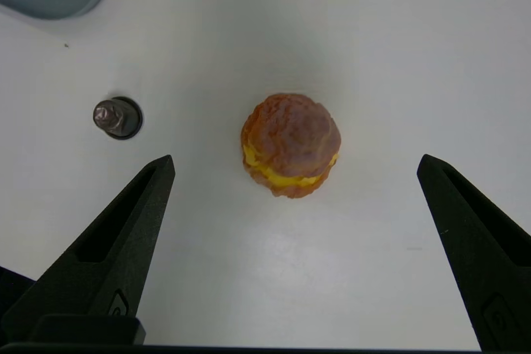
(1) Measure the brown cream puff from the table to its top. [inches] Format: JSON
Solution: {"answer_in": 2.4}
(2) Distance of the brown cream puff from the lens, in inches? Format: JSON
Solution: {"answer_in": 8.3}
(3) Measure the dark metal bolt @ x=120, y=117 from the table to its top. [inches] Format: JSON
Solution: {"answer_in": 1.1}
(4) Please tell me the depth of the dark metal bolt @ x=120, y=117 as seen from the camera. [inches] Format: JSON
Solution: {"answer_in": 9.4}
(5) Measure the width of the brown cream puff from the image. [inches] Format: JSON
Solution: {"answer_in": 2.8}
